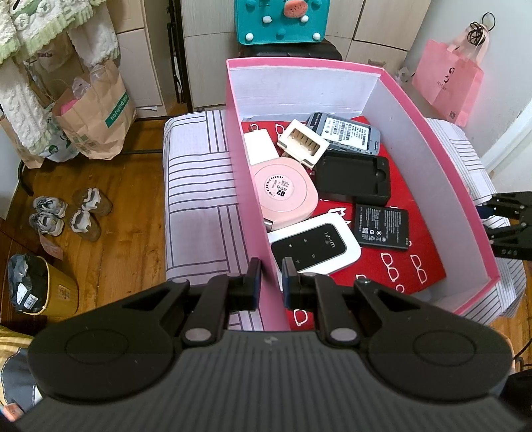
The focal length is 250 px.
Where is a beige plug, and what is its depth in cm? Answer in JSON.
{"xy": [304, 141], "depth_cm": 27.8}
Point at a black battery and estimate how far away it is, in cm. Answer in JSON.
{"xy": [381, 226], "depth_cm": 24.6}
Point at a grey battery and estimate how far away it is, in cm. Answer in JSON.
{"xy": [349, 132], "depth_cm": 30.2}
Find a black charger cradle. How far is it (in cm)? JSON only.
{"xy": [354, 177], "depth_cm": 27.1}
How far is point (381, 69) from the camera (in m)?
0.264
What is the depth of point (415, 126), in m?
0.239
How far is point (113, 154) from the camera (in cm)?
85.5
